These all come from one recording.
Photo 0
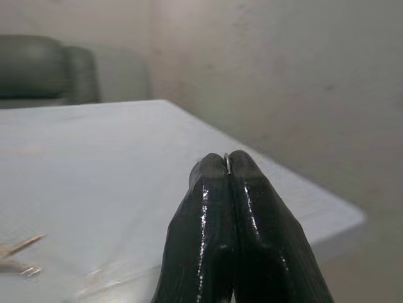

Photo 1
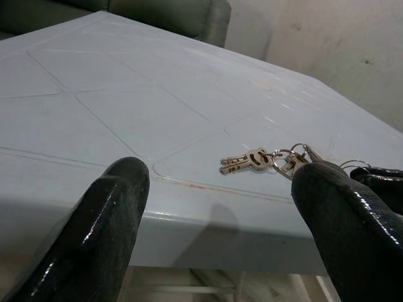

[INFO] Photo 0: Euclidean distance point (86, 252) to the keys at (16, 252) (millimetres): 72
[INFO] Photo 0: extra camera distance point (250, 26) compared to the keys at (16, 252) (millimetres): 553
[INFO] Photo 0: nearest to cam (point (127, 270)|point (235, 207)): point (235, 207)
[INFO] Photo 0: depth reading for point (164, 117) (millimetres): 815
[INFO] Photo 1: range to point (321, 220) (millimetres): 84
